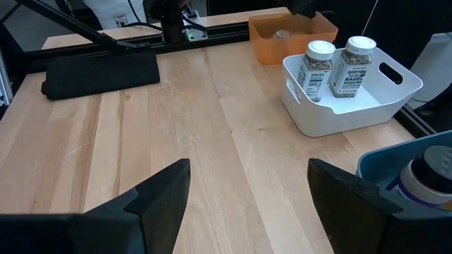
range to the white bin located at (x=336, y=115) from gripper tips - 292 millimeters
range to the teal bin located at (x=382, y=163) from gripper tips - 266 millimeters
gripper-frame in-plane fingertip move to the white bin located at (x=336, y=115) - right 157 millimeters and down 50 millimeters
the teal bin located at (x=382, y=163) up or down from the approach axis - down
